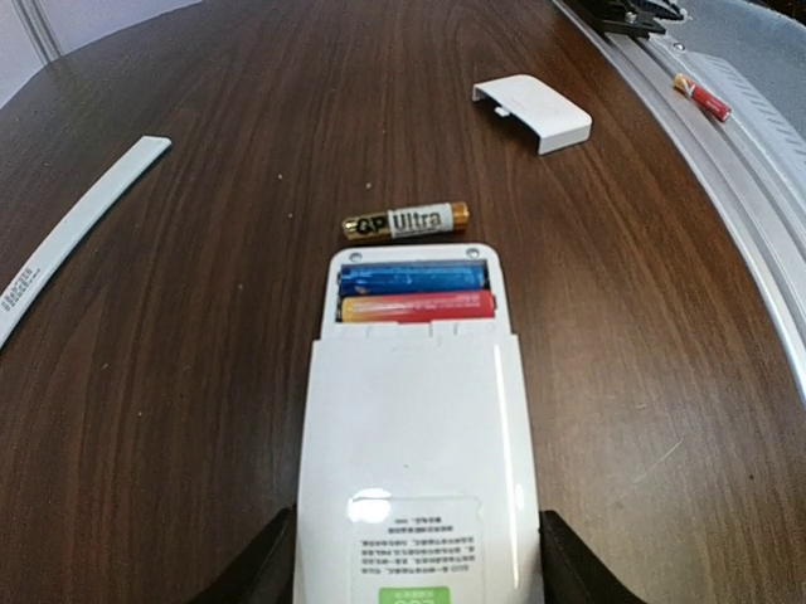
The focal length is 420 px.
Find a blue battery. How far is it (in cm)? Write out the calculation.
Location: (418, 277)
Endpoints: (340, 281), (486, 275)
Size in pixels = sqrt((486 - 340)^2 + (281 - 275)^2) = 146 px
Physical size ≈ 4.3 cm
Depth = focal length * physical size / size in pixels = 420 * 4.3 / 146 = 12.4 cm
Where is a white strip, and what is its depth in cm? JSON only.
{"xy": [68, 233], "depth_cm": 16.4}
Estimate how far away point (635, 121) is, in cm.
19.0
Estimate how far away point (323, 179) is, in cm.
17.1
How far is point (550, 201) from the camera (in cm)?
15.7
